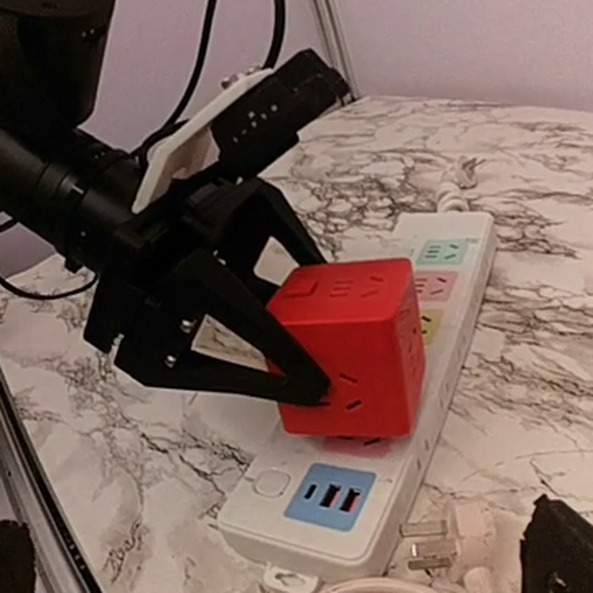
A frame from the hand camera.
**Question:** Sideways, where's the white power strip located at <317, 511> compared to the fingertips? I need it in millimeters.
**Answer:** From here, 23 millimeters to the right.

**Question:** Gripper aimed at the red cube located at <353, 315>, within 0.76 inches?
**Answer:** nope

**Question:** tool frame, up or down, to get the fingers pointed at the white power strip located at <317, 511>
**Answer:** Move down.

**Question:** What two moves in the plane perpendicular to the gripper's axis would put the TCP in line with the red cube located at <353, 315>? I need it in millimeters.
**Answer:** Move the gripper 34 millimeters to the right and 23 millimeters down.

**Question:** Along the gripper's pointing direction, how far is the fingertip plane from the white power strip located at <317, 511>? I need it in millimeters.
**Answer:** Looks like 105 millimeters.

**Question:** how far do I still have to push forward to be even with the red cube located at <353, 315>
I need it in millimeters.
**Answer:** 125 millimeters along the approach axis.

